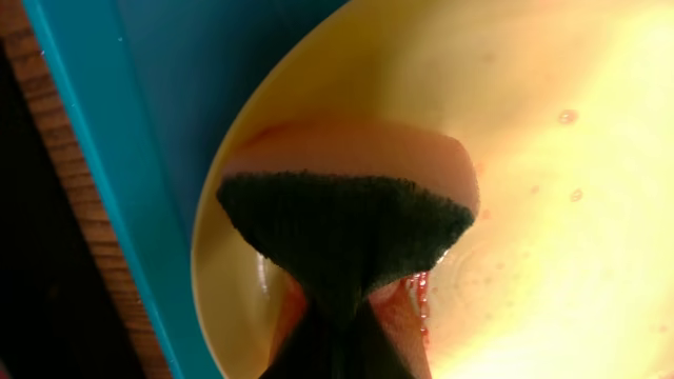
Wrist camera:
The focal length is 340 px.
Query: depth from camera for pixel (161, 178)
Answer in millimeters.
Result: Depth: 109 mm.
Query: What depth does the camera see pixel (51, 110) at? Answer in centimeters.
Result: Around 11.0 cm.
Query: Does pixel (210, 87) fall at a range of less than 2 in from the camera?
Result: no
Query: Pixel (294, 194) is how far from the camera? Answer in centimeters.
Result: Approximately 6.9 cm.
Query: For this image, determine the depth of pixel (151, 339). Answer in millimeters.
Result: Around 148 mm.
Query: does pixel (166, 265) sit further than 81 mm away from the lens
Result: yes
